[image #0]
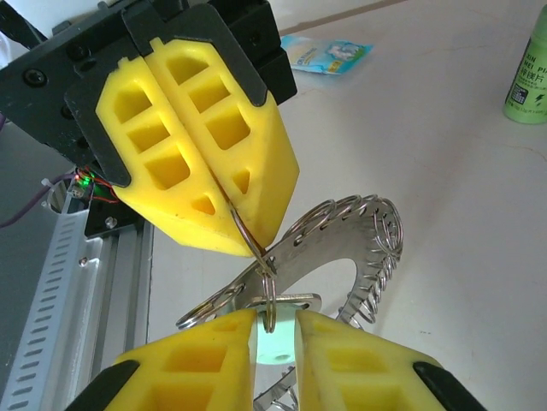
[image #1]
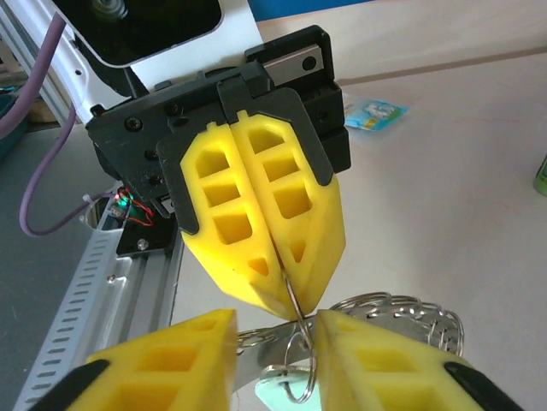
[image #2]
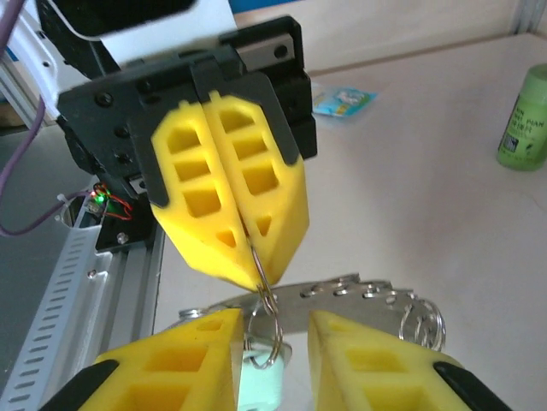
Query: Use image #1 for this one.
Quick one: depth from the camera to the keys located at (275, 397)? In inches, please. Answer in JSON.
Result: {"answer_in": 4.3}
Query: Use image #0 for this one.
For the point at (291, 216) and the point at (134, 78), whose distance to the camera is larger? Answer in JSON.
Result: {"answer": "point at (291, 216)"}
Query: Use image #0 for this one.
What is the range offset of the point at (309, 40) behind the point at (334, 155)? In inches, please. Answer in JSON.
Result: {"answer_in": 6.3}
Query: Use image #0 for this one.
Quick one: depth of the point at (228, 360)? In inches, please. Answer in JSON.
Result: {"answer_in": 2.6}
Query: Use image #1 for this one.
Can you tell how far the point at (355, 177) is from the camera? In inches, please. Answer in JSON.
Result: {"answer_in": 17.6}
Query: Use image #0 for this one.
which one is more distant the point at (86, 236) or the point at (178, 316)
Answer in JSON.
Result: {"answer": "point at (86, 236)"}
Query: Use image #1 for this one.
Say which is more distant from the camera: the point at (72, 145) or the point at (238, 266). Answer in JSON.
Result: {"answer": "point at (72, 145)"}
